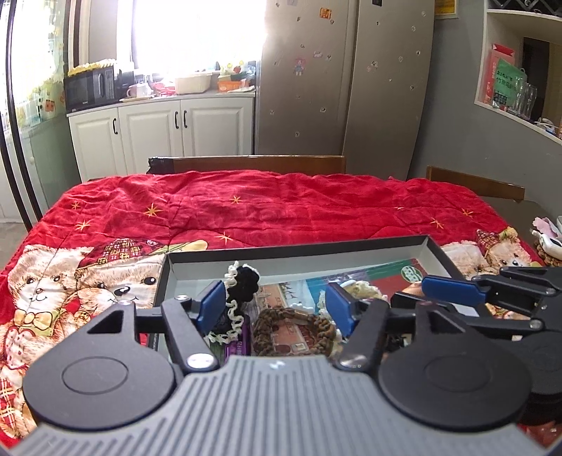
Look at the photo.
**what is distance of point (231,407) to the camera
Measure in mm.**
The depth is 39 mm.

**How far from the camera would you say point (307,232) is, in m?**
The depth is 0.359 m.

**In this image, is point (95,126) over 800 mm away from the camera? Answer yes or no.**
Yes.

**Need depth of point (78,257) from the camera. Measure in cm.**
About 27.3 cm from the camera.

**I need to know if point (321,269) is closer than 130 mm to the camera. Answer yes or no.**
No.

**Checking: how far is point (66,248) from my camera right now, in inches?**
Maybe 11.3 in.

